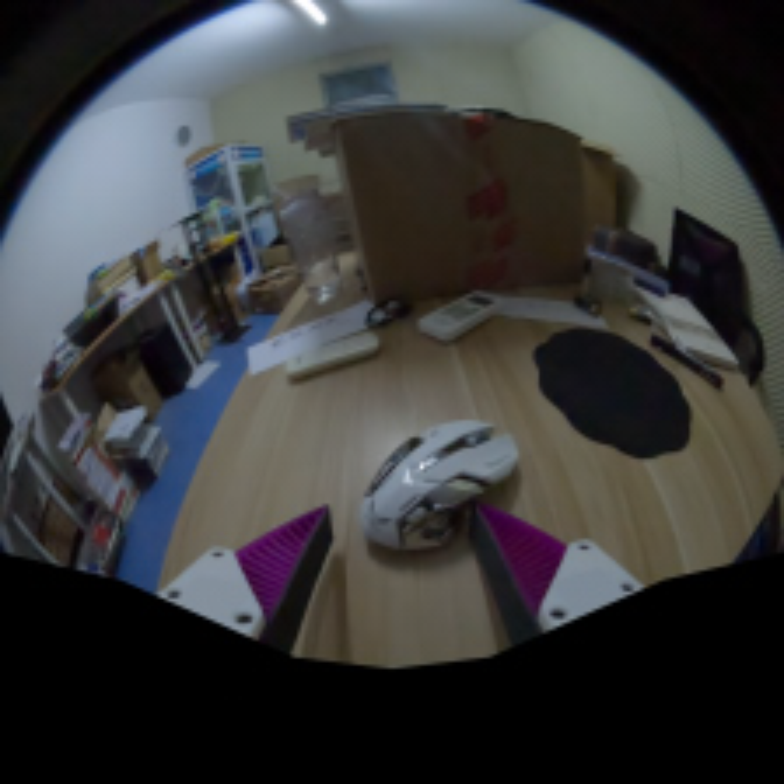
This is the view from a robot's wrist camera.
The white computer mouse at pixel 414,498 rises 4.7 centimeters from the table.
